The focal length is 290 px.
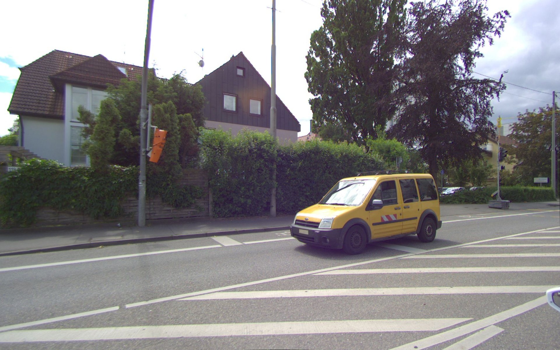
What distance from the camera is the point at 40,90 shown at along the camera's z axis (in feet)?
59.2

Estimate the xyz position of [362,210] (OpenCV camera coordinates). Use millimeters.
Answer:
(1812, 723, 6466)

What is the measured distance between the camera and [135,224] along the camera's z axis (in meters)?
9.57

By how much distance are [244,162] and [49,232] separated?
6.59m

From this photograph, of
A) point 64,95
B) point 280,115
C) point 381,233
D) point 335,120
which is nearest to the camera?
point 381,233

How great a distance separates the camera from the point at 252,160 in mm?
11878

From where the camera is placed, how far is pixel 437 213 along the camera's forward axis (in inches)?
320

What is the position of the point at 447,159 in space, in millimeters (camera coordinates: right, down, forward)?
(15132, -1566, 26336)

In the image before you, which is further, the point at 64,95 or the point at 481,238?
the point at 64,95

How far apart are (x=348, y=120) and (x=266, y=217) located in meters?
26.1

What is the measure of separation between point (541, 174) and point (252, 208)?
39565 millimetres

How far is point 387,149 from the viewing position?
18.0 metres

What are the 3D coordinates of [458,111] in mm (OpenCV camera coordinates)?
(15041, -5351, 24517)

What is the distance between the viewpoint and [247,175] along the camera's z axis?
462 inches

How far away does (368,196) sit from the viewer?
8.31 m

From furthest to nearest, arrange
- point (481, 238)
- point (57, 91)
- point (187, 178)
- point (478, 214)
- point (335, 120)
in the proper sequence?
point (335, 120), point (57, 91), point (478, 214), point (187, 178), point (481, 238)

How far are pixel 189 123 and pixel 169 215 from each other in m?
3.54

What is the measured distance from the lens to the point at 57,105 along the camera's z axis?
1769cm

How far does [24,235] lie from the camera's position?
25.7 feet

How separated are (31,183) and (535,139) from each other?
4361 cm

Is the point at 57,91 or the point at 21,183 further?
the point at 57,91

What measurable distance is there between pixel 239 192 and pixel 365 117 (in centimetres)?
2653

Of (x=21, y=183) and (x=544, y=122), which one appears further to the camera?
(x=544, y=122)
